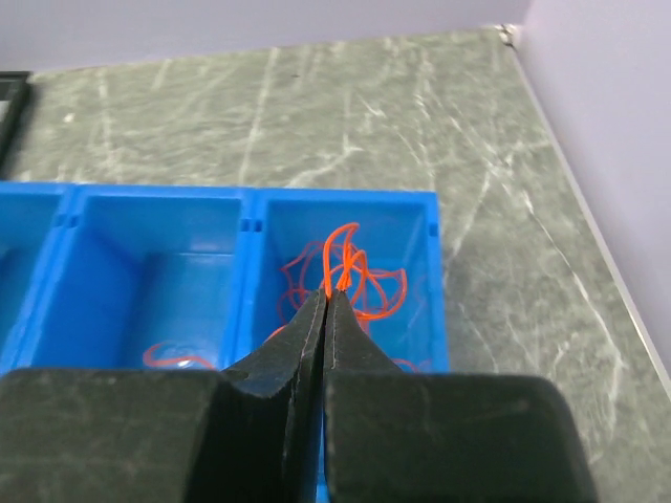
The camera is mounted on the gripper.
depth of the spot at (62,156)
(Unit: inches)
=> 19.6 inches.
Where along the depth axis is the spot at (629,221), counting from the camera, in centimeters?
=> 45.1 centimeters.
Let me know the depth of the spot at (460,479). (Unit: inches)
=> 1.1 inches.
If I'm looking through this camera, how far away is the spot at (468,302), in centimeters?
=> 42.2 centimeters.
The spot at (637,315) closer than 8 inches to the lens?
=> No.
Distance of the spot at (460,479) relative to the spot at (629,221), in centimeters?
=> 52.4 centimeters.
